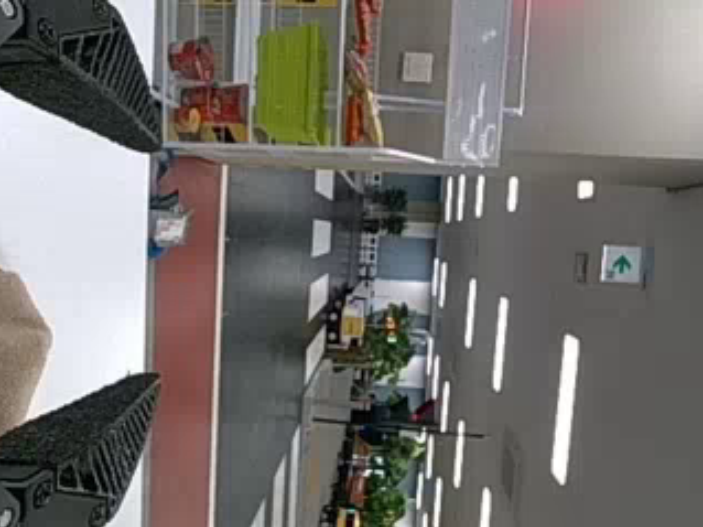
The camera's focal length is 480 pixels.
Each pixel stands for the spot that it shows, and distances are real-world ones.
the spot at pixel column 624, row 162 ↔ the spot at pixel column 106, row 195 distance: 224cm
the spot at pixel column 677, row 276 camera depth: 266cm
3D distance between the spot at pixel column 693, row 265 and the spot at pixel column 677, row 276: 14cm
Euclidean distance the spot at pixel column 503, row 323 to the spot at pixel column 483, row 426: 169cm
